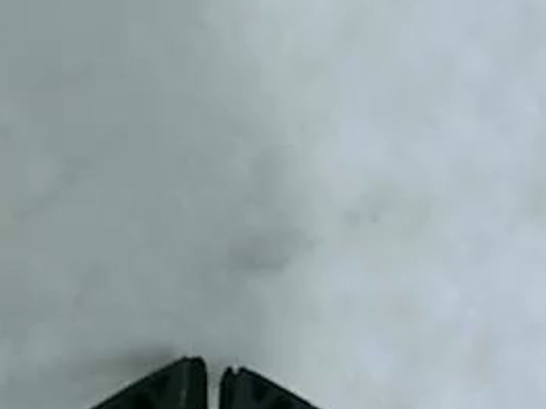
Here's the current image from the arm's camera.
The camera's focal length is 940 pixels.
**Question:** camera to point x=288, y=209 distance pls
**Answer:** 13.2 centimetres

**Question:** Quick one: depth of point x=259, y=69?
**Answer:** 12.8 centimetres

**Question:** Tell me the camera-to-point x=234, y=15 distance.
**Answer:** 12.7 centimetres

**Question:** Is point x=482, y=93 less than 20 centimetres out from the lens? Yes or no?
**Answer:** Yes

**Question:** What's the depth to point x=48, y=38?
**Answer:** 12.7 centimetres

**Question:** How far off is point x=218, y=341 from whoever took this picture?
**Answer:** 13.5 centimetres

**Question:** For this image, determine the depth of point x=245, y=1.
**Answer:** 12.6 centimetres

